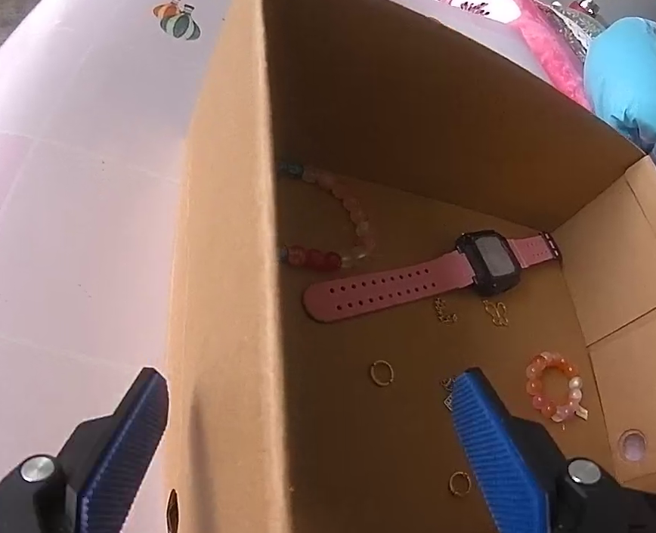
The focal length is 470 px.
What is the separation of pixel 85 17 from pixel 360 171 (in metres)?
0.215

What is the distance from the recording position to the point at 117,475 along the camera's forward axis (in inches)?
2.96

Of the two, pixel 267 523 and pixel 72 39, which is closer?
pixel 267 523

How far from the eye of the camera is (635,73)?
0.446 metres

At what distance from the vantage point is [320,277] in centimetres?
23.1

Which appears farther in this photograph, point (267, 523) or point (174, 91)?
point (174, 91)

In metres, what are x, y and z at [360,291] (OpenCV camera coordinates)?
(0.017, 0.013, 0.235)

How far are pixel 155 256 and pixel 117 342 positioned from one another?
4.4cm

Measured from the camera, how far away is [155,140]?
8.96 inches

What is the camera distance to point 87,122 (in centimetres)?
21.2

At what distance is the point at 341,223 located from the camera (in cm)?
25.4

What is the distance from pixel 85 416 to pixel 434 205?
0.784 feet

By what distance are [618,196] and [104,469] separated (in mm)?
360

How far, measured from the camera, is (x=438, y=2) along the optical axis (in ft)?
1.827

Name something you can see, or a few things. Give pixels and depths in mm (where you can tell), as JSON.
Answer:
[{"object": "long bead bracelet", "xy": [343, 221]}, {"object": "cardboard box", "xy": [230, 357], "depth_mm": 98}]

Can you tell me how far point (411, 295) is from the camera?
0.249 metres

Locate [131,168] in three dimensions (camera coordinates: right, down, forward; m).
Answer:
(-0.097, -0.049, 0.212)
